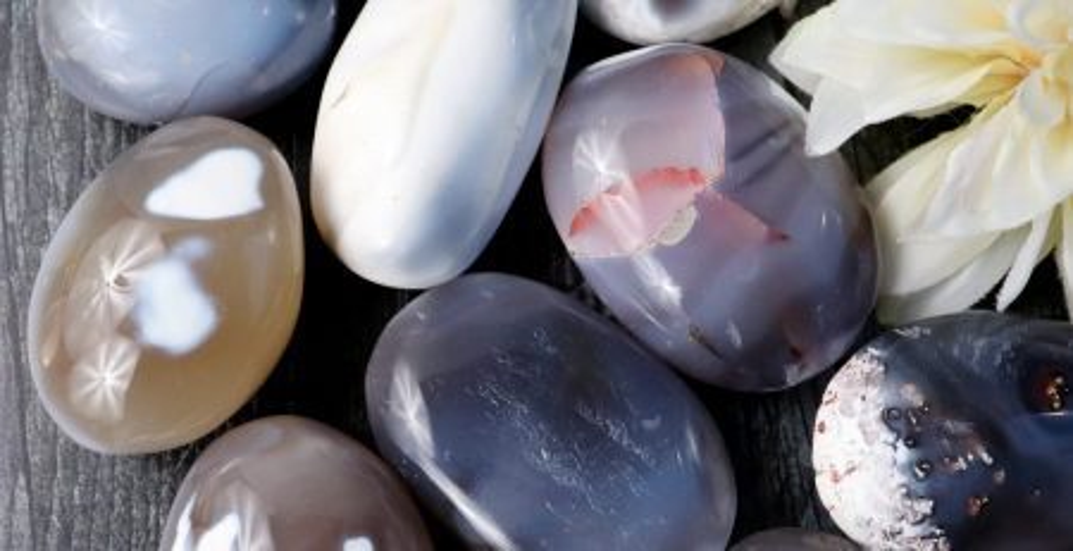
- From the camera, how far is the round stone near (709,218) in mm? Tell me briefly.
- From the viewpoint of this photo, the round stone near (709,218) is 363 millimeters away.
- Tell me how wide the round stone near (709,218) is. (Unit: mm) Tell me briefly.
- From the image, the width of the round stone near (709,218) is estimated at 39 millimeters.
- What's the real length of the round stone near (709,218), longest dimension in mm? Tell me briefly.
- The overall length of the round stone near (709,218) works out to 58 millimeters.
